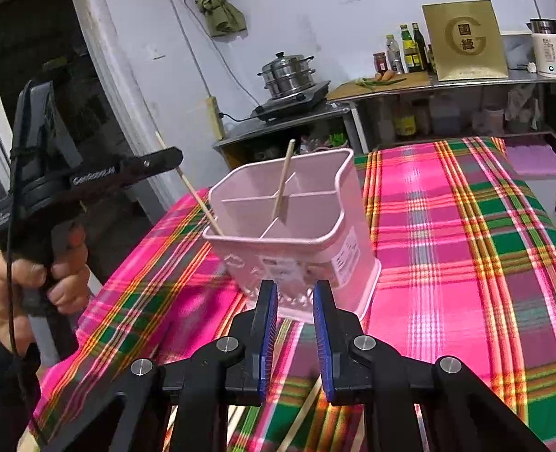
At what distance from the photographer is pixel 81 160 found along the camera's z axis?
2.203 m

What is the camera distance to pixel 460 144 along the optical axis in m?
0.452

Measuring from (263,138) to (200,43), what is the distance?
0.673m

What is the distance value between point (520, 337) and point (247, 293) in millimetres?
285

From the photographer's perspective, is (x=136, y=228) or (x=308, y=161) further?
(x=136, y=228)

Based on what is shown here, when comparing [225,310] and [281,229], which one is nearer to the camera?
[281,229]

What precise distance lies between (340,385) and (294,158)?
0.245m

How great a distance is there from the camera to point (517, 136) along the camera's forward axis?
0.945 m

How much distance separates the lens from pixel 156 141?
3.886 ft

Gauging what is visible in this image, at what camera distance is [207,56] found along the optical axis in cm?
133.3

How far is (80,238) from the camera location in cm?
18.5

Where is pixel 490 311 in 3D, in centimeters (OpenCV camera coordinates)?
(18.9, 7.9, 19.1)

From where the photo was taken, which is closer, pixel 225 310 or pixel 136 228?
pixel 225 310

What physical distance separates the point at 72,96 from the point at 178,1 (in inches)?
73.01

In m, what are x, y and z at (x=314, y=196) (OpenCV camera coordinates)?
(0.031, -0.025, 0.238)

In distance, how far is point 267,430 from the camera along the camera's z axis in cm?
19.3

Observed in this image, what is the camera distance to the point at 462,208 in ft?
1.030

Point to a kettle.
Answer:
(548, 49)
